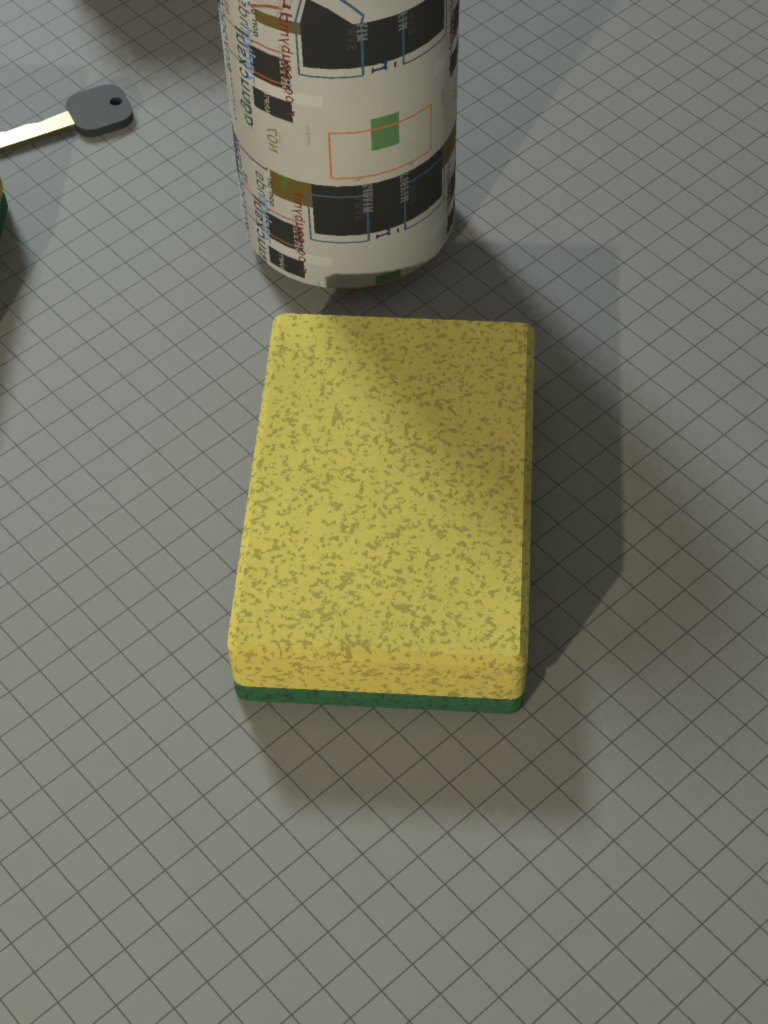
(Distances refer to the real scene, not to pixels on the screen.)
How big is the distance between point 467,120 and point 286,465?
0.17m

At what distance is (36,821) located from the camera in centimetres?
39.5

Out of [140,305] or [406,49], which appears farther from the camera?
[140,305]

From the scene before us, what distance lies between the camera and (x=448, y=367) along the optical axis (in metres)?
0.44

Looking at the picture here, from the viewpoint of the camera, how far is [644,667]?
41.7 centimetres

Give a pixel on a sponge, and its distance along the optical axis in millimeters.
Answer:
(389, 517), 415 millimeters

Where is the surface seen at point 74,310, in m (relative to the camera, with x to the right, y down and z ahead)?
(-0.089, -0.058, 0.491)

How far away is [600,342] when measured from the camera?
480mm

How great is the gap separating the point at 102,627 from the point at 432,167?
0.15 metres

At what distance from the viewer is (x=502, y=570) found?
1.330ft

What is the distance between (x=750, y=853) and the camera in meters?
0.39

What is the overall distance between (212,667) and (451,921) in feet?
0.29

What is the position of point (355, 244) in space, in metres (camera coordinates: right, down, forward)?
(-0.008, -0.074, 0.472)

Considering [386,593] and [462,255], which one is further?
[462,255]

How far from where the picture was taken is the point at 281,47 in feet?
1.38

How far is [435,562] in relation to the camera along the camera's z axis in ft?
1.34

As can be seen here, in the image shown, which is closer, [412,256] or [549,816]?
[549,816]

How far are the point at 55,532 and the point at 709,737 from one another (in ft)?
0.57
